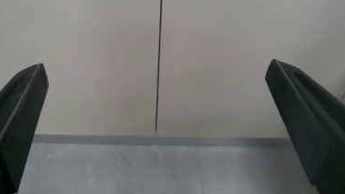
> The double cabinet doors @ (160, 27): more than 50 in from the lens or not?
no
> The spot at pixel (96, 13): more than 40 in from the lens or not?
no
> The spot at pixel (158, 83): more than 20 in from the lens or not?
yes
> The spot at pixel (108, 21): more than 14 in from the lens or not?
yes
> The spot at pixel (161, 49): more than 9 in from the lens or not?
yes
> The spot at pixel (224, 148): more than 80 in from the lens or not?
no
